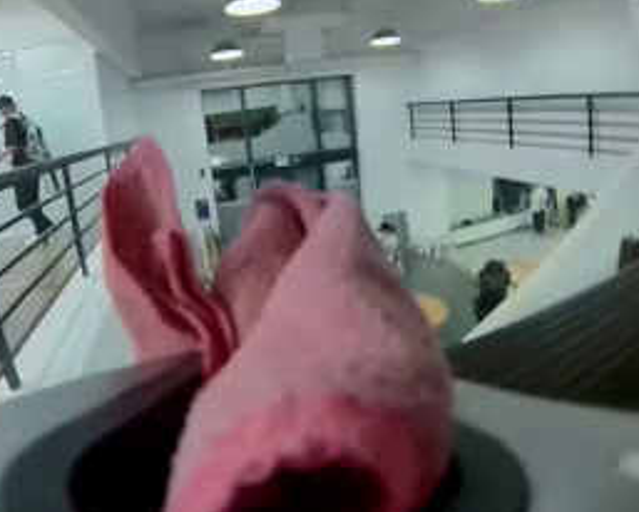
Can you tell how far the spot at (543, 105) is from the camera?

Its depth is about 5.03 meters.

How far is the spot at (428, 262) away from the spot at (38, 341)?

About 8.12 meters.

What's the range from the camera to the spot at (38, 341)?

Roughly 1.59 meters.

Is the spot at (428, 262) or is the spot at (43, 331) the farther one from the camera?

It would be the spot at (428, 262).

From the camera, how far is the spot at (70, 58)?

3.28 meters or so.

